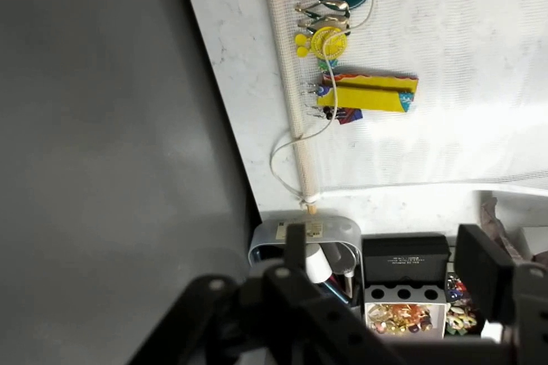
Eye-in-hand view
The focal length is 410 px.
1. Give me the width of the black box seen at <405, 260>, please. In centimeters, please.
Something like 6.7 centimeters.
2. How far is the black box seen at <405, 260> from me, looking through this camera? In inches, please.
22.1 inches or so.
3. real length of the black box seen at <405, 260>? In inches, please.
About 4.4 inches, I think.
